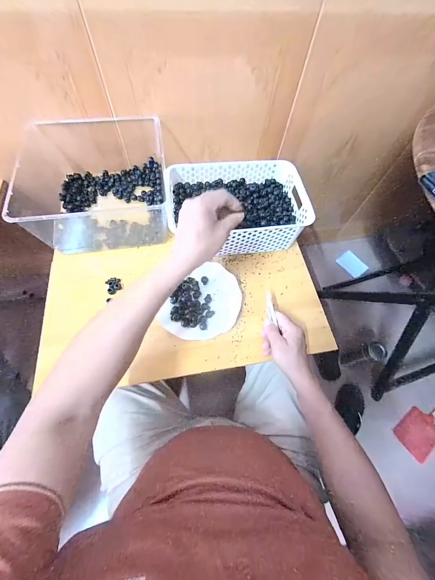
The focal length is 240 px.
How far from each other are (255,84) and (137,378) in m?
0.732

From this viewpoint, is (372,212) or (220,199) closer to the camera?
(220,199)

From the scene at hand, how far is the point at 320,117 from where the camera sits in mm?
693

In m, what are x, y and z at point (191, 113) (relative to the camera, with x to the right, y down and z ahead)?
(-0.067, -0.459, 0.623)

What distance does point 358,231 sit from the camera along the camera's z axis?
115.9 cm

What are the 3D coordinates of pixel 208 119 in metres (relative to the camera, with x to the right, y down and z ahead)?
(-0.025, -0.454, 0.642)

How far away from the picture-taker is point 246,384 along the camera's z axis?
0.577 meters

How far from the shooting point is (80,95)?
53.7 centimetres

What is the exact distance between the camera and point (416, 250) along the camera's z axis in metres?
1.069

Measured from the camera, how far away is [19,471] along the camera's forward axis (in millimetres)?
215

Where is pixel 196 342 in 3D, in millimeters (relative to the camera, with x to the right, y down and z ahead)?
(-42, 107, 488)

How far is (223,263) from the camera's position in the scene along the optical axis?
578 millimetres

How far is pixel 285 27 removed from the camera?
50.8 cm

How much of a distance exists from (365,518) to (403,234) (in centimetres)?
113.8

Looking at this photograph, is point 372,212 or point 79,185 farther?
point 372,212

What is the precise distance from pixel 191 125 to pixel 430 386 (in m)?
1.296

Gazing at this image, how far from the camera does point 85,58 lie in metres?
0.483

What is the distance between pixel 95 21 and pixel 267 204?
18.53 inches

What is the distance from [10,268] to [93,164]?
1.146 ft

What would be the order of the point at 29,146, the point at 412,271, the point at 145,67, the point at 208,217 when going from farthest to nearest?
1. the point at 412,271
2. the point at 29,146
3. the point at 145,67
4. the point at 208,217

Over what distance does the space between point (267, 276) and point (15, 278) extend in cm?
63.7

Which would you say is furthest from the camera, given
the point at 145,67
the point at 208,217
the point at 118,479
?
the point at 145,67

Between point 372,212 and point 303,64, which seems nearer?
point 303,64
